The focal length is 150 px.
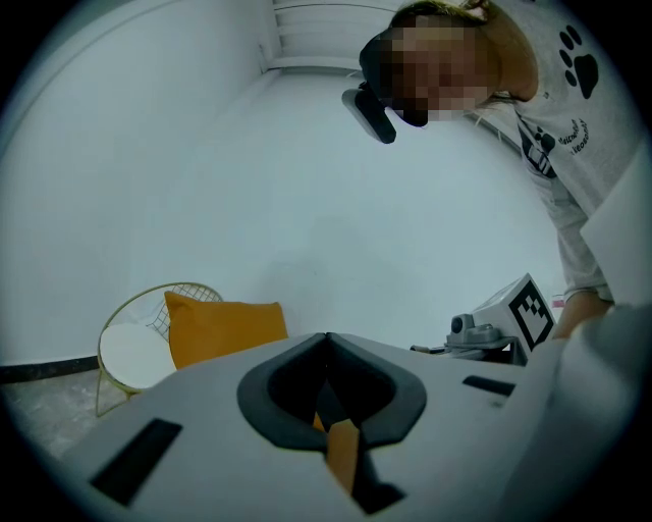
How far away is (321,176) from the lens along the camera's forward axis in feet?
2.63

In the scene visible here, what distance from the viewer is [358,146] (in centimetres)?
85.4

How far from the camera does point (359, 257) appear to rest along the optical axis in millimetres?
706

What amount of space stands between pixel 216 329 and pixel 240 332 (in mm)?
61

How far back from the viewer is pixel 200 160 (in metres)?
0.81

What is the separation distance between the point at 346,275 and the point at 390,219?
37.4 centimetres

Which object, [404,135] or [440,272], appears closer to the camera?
[440,272]

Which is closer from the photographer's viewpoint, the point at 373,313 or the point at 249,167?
the point at 373,313

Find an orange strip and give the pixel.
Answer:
(343, 449)

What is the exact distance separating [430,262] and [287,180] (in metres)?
0.88

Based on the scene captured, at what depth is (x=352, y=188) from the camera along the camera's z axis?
78.8 cm

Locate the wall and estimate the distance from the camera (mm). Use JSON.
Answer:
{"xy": [306, 185], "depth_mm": 789}

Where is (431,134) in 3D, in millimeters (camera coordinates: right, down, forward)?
(858, -1035, 907)

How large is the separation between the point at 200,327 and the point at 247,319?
123 mm

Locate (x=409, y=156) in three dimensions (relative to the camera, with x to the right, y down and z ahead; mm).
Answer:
(549, -693, 847)

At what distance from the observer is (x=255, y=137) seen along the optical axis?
0.86m

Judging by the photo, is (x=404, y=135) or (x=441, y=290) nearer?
(x=441, y=290)

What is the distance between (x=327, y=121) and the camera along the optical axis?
0.90 metres

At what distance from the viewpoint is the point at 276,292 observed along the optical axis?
67.2 centimetres
